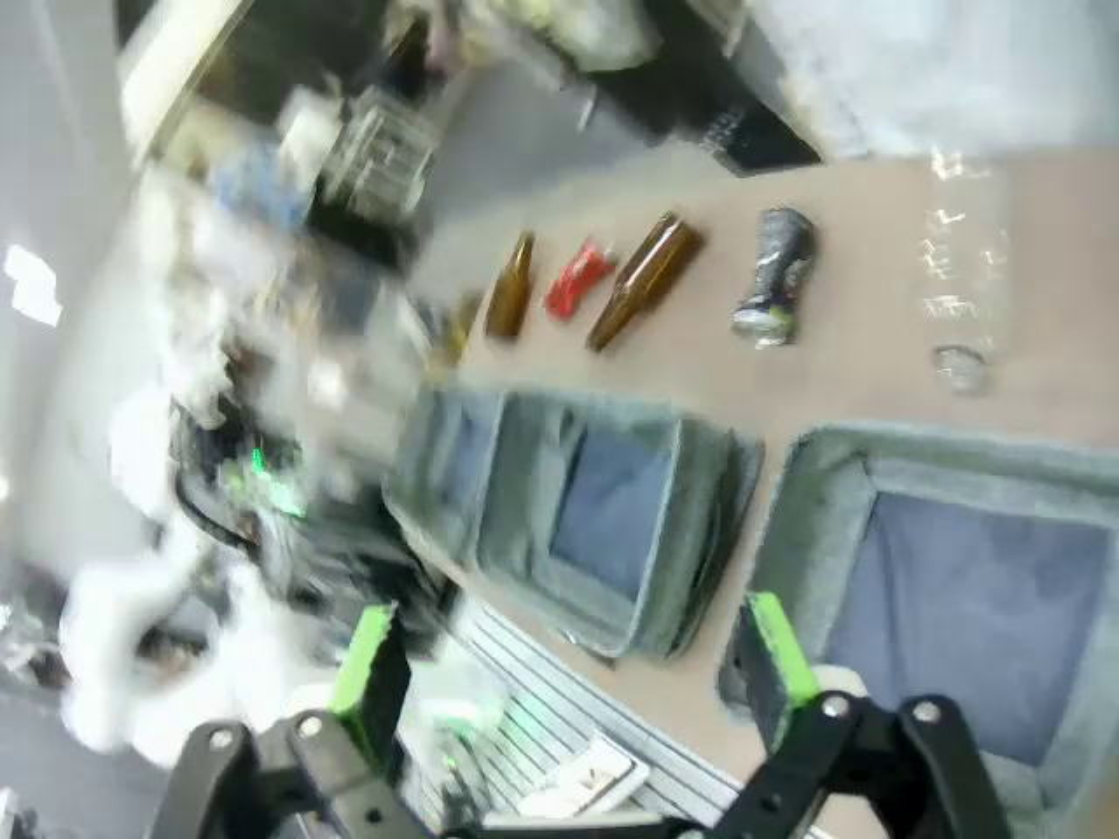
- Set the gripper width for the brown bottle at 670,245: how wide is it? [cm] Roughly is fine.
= 6
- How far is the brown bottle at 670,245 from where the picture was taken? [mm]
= 703
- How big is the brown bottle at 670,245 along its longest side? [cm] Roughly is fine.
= 20
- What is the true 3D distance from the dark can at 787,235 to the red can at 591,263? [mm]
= 337
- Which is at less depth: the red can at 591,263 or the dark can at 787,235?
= dark can
